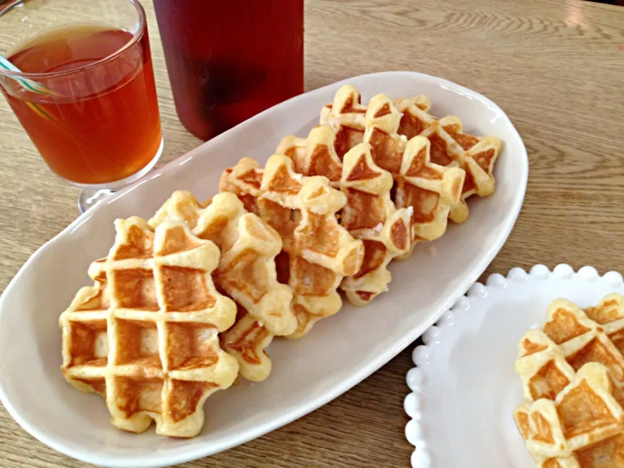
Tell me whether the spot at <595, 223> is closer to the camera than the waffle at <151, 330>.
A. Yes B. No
B
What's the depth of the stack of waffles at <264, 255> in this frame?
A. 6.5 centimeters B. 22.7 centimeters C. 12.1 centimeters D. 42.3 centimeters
D
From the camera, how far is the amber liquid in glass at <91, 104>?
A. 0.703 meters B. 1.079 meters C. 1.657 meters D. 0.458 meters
D
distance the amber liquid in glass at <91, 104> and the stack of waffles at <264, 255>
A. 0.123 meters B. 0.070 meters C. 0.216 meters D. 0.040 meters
A
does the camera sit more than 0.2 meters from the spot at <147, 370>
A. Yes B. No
A
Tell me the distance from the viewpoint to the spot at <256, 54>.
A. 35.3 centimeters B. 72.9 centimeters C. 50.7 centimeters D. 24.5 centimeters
C
